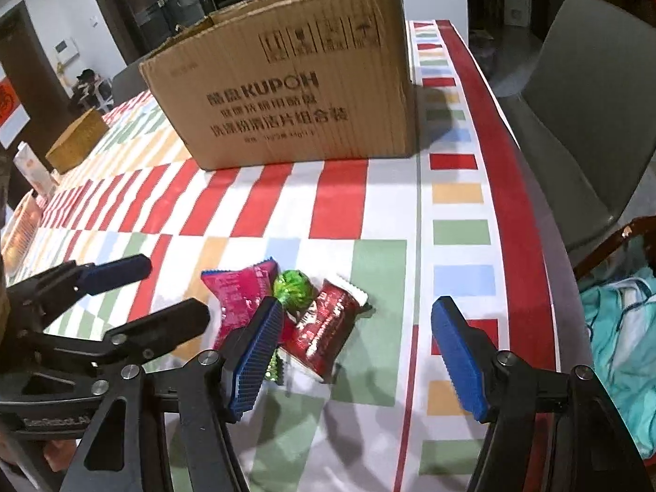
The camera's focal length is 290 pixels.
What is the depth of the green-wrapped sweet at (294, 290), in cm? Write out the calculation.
Actual size ≈ 2.6 cm
Opposite edges: (279, 274), (308, 305)
Apparent size = √((308 - 279)² + (305 - 274)²) = 42 px
Depth = focal length × actual size / apparent size = 290 × 2.6 / 42 = 18.0 cm
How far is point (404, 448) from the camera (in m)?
0.120
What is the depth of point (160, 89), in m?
0.197
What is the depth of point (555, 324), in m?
0.141
